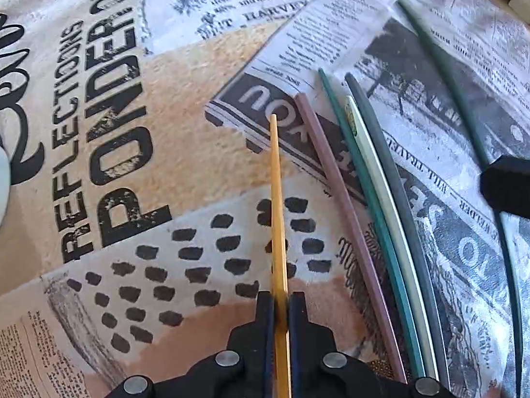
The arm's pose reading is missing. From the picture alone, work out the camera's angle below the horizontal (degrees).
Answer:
73
